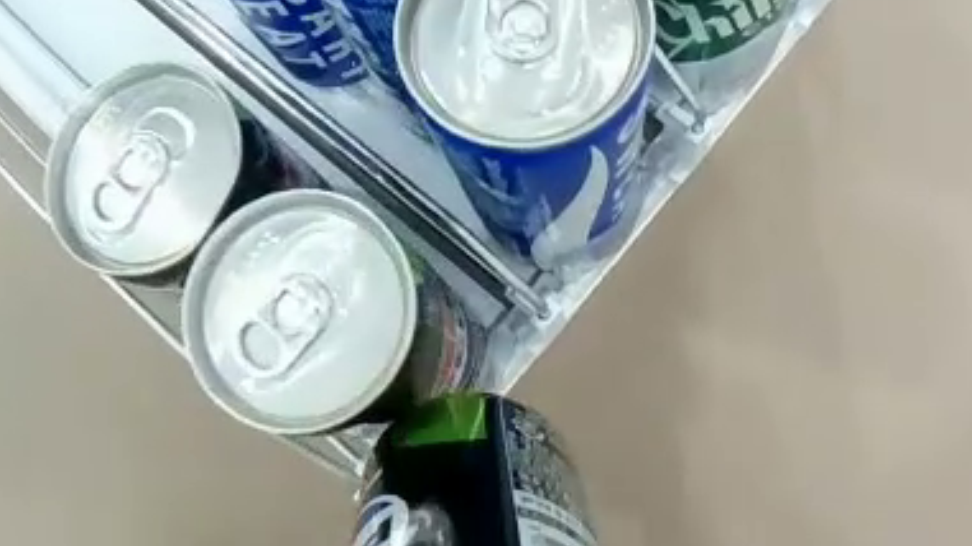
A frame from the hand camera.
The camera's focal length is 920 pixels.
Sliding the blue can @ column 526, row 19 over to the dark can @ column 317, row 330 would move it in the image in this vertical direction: down.
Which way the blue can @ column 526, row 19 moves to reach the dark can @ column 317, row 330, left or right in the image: left.
